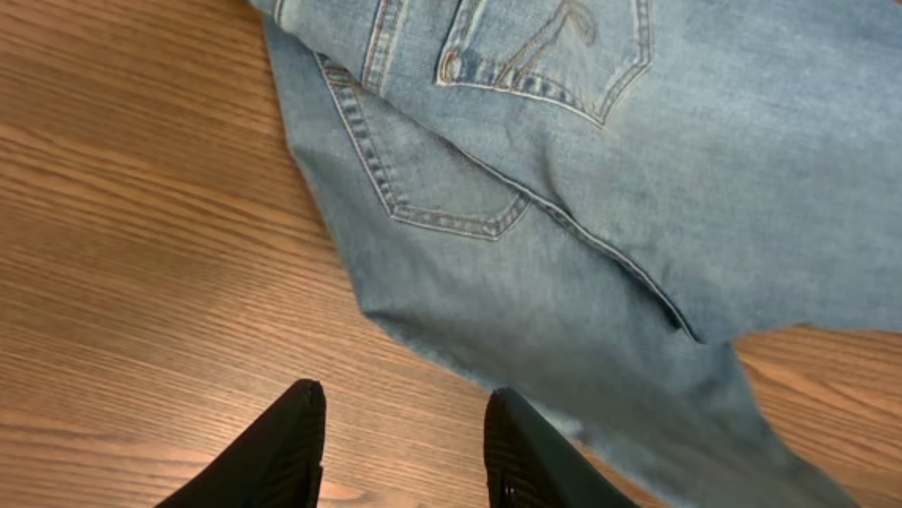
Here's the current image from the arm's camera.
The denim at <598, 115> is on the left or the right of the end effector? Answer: Right
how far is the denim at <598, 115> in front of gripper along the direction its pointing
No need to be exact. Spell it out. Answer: Two hundred forty-three millimetres
